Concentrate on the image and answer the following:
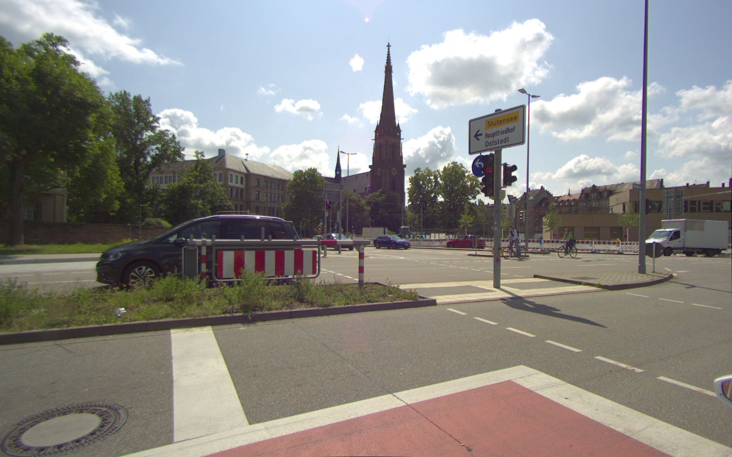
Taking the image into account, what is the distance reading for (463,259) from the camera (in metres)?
17.7

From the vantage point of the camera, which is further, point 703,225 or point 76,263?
point 703,225

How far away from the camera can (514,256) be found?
21.0 m

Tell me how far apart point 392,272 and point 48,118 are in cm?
1888

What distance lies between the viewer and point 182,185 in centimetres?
5906

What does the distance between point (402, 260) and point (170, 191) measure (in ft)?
178

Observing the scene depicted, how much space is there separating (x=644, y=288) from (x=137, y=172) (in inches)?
2613

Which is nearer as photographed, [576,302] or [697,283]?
[576,302]

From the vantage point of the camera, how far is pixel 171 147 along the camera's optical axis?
5955 cm

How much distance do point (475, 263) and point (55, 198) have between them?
181 feet

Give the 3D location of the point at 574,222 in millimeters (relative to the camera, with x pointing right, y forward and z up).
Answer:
(27460, 50166, 1047)

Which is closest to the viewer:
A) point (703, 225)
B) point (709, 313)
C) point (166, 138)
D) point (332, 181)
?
point (709, 313)

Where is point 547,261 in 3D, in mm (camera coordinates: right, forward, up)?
(8574, 17976, -1390)

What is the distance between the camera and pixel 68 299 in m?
5.89

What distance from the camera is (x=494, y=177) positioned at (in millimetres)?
10021

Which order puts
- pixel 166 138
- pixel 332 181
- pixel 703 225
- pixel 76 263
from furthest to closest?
pixel 166 138
pixel 703 225
pixel 332 181
pixel 76 263

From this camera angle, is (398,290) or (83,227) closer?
(398,290)

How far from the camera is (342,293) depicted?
24.6 ft

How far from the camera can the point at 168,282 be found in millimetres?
6725

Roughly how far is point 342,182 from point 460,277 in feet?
65.0

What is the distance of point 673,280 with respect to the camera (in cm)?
1202

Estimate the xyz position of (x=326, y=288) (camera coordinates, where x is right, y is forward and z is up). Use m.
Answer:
(-0.88, 7.78, -1.14)

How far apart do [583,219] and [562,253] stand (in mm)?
30405
